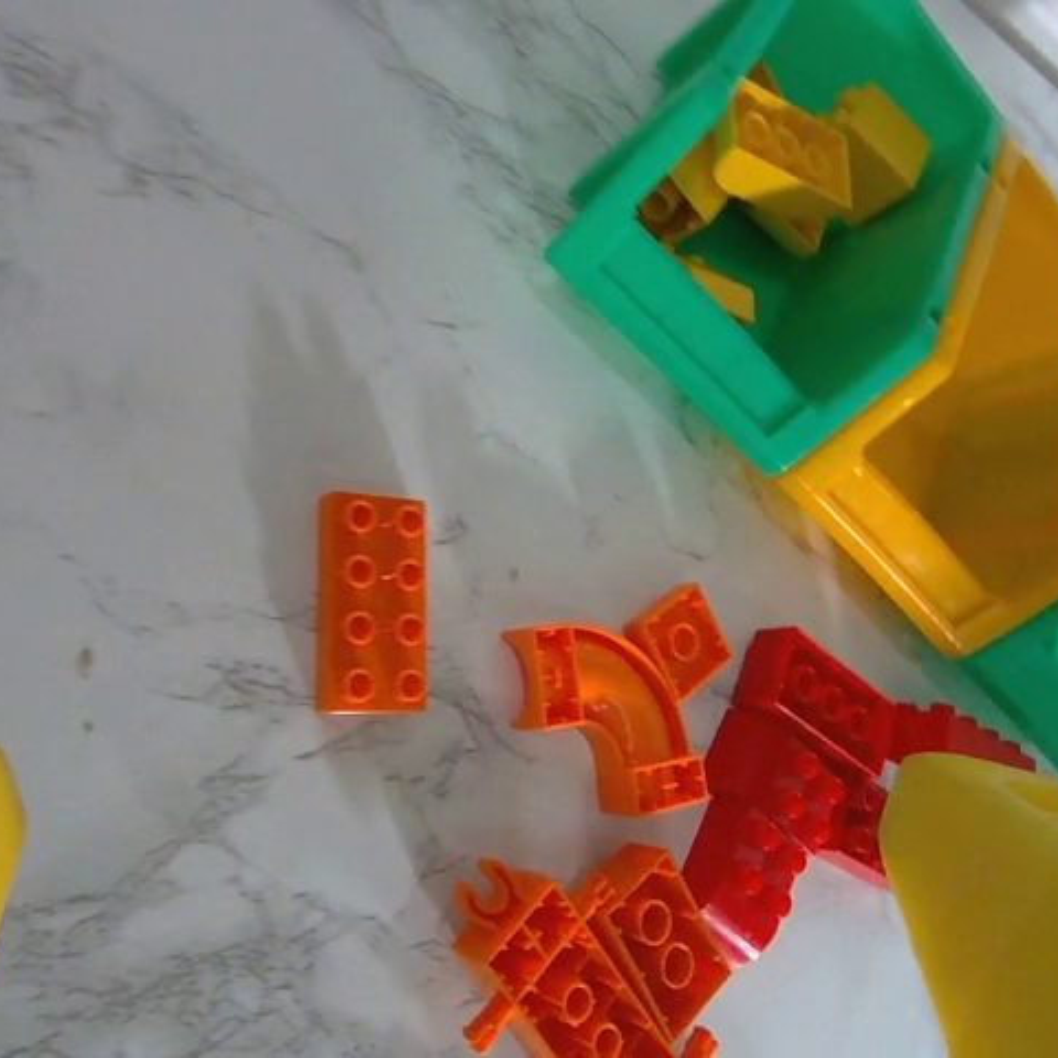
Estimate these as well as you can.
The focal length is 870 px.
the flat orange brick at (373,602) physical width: 33 millimeters
